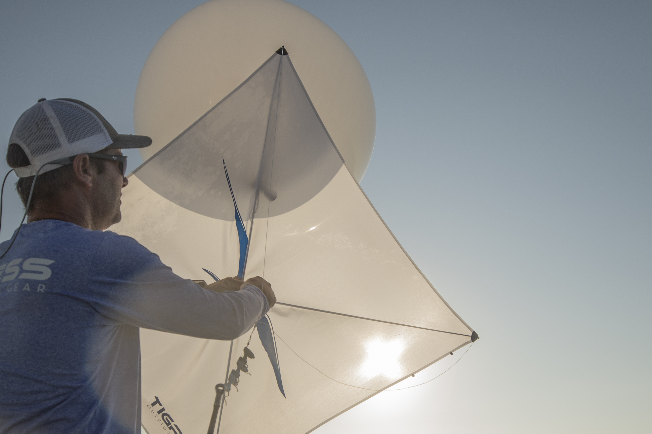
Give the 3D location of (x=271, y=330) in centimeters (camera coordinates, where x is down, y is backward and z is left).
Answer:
(78, -402, 36)

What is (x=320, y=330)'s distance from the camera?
430 cm

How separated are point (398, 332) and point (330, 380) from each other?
62cm

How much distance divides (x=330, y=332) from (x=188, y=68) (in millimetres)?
2083

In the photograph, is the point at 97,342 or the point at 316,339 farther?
the point at 316,339

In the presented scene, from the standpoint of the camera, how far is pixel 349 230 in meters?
4.27

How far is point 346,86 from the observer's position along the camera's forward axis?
4592 millimetres

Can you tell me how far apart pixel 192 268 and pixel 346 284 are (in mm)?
1109

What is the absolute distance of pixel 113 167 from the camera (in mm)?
1923

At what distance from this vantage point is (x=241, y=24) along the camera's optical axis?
436 centimetres

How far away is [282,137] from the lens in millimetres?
4213

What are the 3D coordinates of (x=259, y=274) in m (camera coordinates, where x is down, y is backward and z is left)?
(0.42, -4.19, 0.45)

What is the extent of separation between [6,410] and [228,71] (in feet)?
10.7

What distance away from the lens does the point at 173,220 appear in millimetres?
4266

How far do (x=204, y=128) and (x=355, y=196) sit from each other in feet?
3.57

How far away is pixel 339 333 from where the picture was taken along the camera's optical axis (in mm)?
4312

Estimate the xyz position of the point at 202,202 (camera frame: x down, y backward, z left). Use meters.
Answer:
(-0.08, -4.22, 0.83)

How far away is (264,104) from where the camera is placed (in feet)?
13.6

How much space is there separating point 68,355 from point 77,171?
0.57 metres
